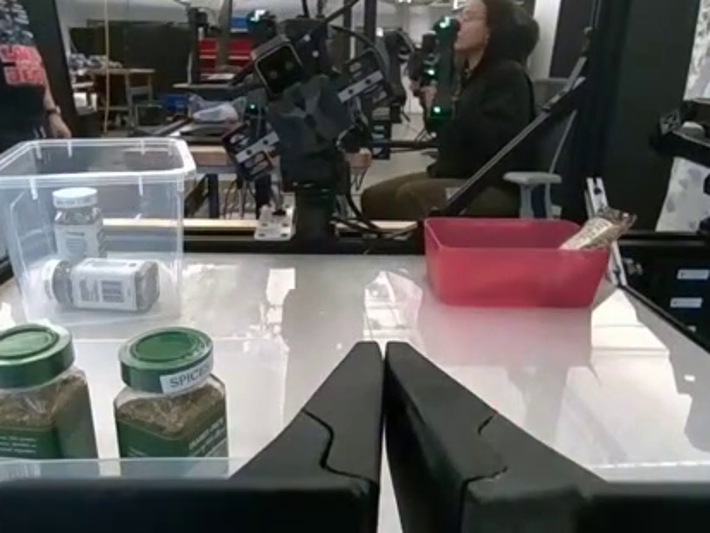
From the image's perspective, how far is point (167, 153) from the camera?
0.712 meters

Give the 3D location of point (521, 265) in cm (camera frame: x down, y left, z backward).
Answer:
(-0.1, -17.7, -60.0)

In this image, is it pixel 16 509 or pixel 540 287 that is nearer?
pixel 16 509

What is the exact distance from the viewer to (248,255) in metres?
0.751

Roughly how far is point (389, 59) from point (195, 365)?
1.512 feet

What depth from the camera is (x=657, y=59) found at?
10.190ft

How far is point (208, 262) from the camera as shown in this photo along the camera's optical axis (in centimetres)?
71.7

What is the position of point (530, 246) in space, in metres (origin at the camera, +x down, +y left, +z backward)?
(-0.024, -0.216, -0.698)

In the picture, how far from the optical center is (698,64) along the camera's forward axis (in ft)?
9.696

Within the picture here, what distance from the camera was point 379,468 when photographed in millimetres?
62

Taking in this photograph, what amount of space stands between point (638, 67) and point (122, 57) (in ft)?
11.338

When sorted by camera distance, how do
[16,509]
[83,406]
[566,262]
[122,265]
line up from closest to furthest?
[16,509] → [83,406] → [122,265] → [566,262]

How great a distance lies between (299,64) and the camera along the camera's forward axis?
584mm

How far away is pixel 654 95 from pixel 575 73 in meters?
2.882

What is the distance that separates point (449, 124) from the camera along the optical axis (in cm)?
193.4

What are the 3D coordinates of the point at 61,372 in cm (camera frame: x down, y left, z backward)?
(5.2, 14.6, -26.8)

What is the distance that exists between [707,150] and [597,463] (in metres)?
0.636

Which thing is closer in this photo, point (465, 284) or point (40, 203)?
point (40, 203)

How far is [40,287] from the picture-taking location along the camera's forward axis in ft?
1.740

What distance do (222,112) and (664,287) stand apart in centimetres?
219.5

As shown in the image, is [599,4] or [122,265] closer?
[122,265]

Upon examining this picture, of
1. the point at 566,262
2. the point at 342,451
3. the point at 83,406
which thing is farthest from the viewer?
the point at 566,262

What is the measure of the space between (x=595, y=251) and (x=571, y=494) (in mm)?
608
